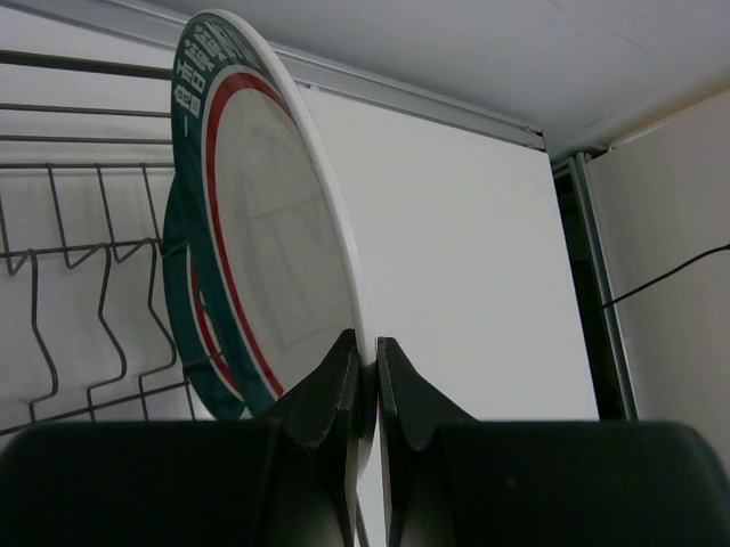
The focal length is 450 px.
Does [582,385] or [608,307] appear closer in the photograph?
[582,385]

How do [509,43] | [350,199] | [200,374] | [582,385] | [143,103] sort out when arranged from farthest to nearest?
1. [582,385]
2. [509,43]
3. [350,199]
4. [143,103]
5. [200,374]

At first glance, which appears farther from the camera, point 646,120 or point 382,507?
point 646,120

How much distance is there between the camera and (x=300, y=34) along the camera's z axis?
0.475m

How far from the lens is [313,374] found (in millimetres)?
104

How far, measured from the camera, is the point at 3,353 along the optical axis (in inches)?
11.42

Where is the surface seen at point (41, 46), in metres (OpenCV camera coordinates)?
(-0.257, -0.181, 0.344)

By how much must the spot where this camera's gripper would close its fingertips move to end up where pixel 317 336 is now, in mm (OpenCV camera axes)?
(-19, 1, 29)

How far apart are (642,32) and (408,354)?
0.489 m

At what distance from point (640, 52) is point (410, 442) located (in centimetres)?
70.3

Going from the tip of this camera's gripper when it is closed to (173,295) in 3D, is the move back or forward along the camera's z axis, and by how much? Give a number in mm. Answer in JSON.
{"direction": "forward", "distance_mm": 172}

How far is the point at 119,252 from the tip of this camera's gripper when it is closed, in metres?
0.271

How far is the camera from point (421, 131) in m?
0.550

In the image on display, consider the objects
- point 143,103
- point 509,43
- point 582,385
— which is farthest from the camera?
point 582,385

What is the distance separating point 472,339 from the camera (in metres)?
0.518

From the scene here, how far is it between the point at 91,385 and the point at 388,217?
1.030 feet

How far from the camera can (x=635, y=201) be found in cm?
78.6

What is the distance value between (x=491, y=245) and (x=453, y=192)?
84mm

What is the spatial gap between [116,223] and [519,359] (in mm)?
455

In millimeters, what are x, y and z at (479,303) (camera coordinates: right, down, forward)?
(127, 30, 537)

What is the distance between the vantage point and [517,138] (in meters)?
0.667

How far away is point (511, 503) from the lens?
31 mm

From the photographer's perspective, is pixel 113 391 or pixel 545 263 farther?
pixel 545 263

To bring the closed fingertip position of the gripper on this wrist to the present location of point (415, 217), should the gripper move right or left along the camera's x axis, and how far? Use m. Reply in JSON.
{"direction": "right", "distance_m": 0.051}

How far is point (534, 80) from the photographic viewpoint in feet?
2.014

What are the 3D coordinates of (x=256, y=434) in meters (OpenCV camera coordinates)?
(-0.010, 0.013, 0.038)

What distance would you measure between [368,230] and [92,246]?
0.250 metres
